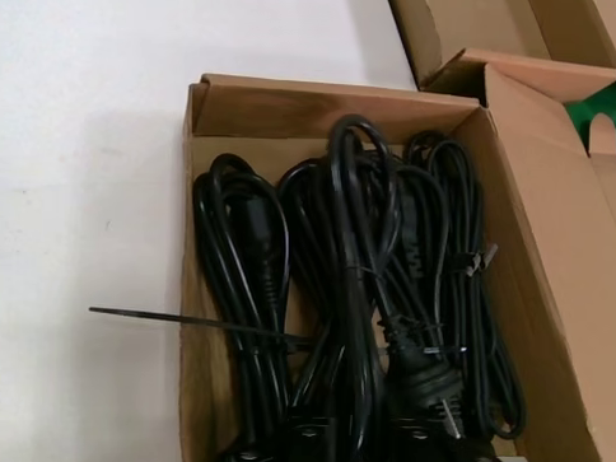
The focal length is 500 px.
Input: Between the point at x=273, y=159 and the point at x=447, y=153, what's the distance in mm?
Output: 112 millimetres
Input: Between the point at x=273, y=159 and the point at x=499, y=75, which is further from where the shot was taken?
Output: the point at x=499, y=75
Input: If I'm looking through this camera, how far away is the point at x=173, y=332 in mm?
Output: 252 millimetres
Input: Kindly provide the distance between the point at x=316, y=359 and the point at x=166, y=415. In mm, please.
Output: 75 millimetres
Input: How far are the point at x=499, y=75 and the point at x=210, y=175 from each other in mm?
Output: 227 millimetres
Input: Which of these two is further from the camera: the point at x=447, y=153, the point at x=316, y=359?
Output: the point at x=447, y=153
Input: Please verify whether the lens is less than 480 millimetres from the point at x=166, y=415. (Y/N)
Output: Y
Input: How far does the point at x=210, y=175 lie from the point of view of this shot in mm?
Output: 258 millimetres
